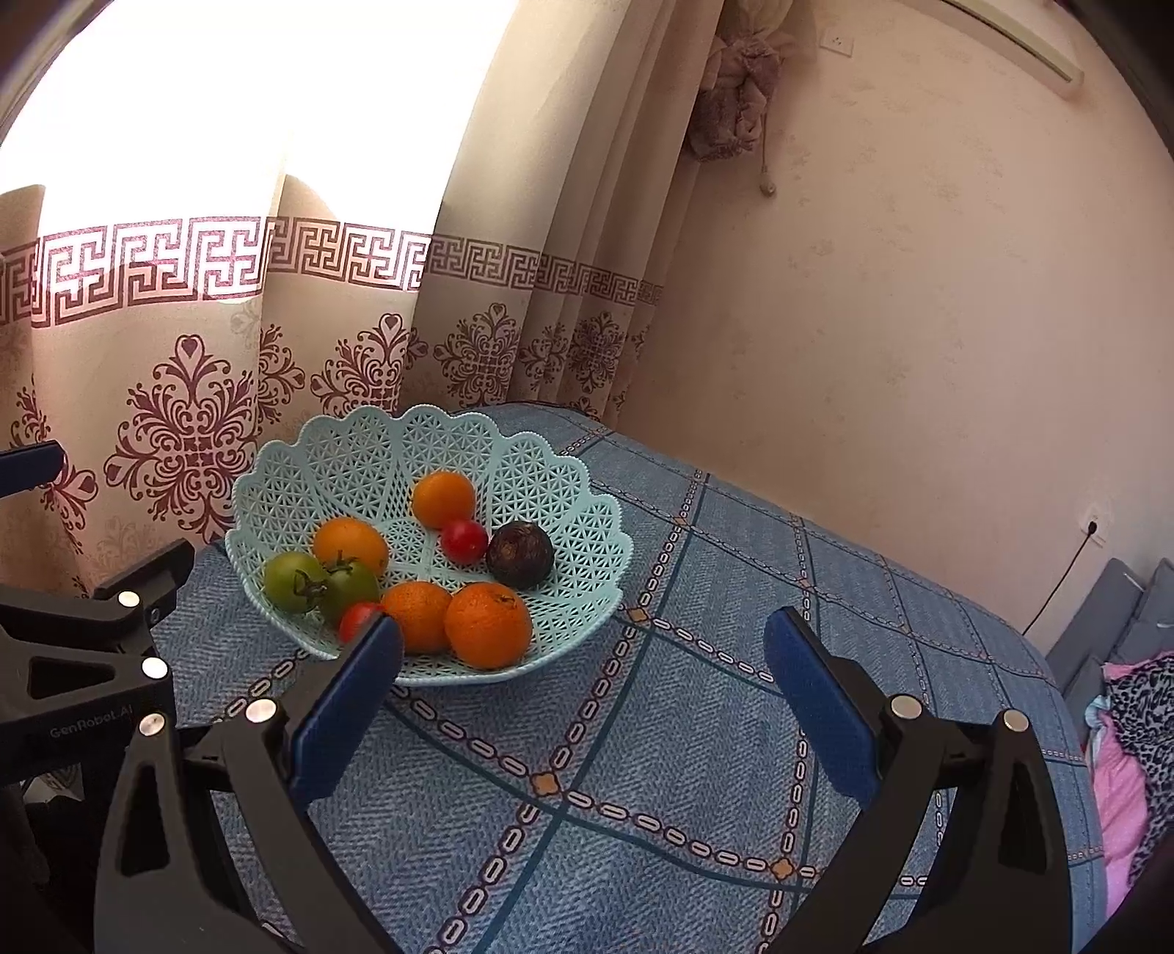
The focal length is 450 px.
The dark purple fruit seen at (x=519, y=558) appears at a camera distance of 24.9 centimeters.
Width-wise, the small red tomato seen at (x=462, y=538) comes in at 2.8 centimeters.
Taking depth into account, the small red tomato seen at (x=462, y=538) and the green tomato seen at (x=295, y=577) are 10.9 centimeters apart.
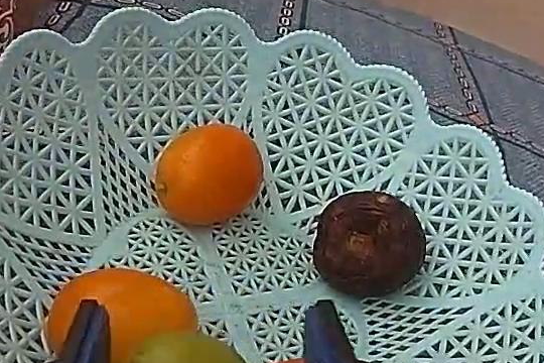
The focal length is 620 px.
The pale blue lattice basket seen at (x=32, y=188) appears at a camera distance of 21.2 centimeters.
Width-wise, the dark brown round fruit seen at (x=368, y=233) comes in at 4.1 centimeters.
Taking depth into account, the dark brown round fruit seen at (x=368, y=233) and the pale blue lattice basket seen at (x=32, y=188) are 12.0 centimeters apart.
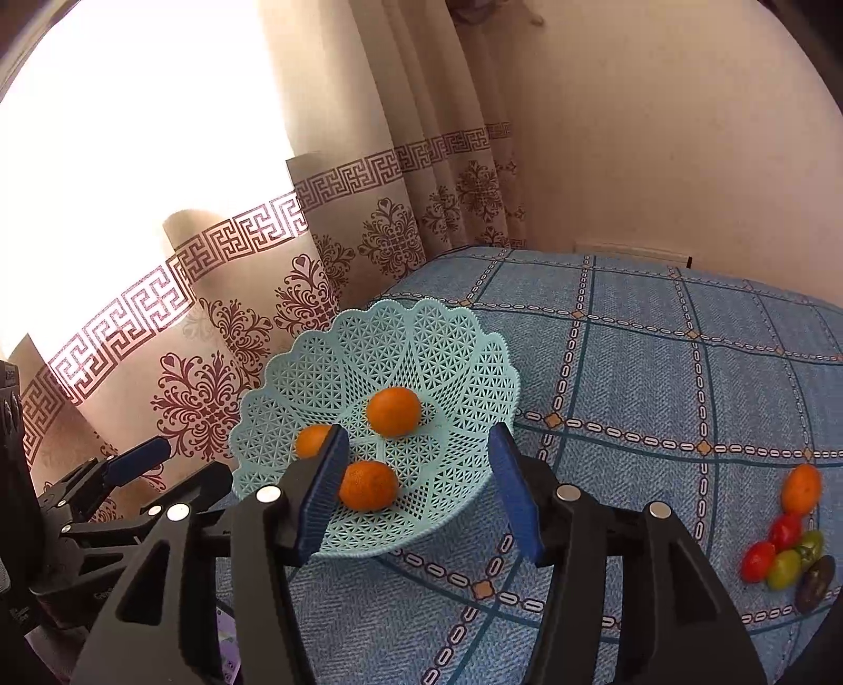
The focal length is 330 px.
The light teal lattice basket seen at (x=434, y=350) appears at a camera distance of 27.8 centimeters.
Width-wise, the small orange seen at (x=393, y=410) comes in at 4.0 centimeters.
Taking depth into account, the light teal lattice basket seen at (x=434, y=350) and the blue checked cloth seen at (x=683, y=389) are 22.0 centimeters apart.
